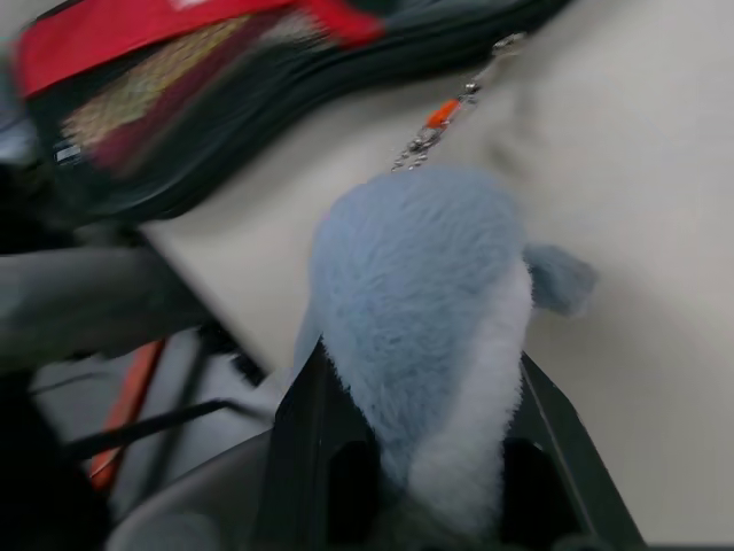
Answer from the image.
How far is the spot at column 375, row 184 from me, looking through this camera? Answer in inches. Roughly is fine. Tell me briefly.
Close to 3 inches.
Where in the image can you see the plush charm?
column 423, row 299
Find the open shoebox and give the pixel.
I can't spot any open shoebox.
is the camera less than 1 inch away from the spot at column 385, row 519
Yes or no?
No
